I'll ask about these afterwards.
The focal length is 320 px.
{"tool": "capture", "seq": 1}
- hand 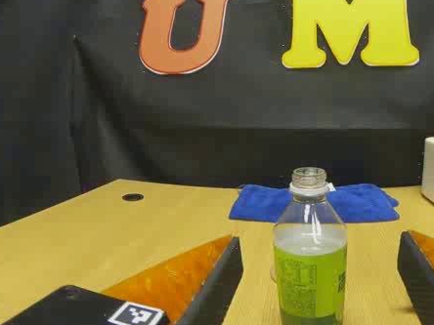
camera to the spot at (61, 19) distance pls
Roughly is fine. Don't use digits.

eight hundred nine millimetres

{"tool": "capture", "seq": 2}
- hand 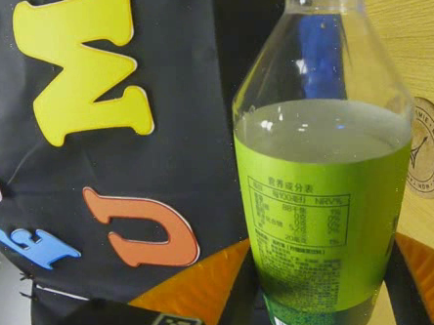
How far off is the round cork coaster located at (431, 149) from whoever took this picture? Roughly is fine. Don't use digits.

two hundred forty-two millimetres

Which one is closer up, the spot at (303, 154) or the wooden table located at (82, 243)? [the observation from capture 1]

the wooden table located at (82, 243)

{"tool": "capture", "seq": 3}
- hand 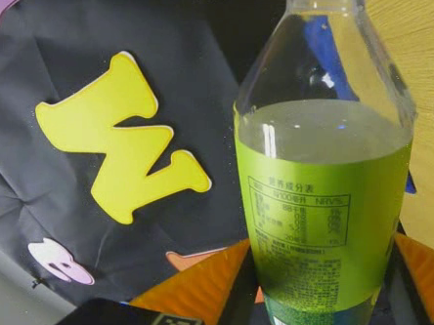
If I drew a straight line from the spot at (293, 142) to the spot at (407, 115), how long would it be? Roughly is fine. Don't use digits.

thirty-six millimetres

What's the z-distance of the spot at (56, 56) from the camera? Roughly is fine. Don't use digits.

five hundred thirty-three millimetres

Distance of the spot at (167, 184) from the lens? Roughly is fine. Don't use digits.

six hundred ten millimetres

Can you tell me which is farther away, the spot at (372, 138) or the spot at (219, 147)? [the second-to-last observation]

the spot at (219, 147)

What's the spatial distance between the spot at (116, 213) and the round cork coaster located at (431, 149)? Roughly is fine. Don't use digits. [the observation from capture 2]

six hundred seventy-one millimetres

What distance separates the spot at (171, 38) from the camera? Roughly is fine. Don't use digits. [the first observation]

seven hundred seventy-six millimetres

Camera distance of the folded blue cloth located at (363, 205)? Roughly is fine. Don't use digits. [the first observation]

five hundred fifty-three millimetres

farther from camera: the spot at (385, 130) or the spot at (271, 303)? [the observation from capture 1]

the spot at (385, 130)

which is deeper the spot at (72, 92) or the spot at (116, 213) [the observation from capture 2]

the spot at (116, 213)

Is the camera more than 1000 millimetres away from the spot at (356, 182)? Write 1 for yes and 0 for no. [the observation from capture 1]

0

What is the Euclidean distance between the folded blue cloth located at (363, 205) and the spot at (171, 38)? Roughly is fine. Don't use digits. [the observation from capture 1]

six hundred sixty-nine millimetres

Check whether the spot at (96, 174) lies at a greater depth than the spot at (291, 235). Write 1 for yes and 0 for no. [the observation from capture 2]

1

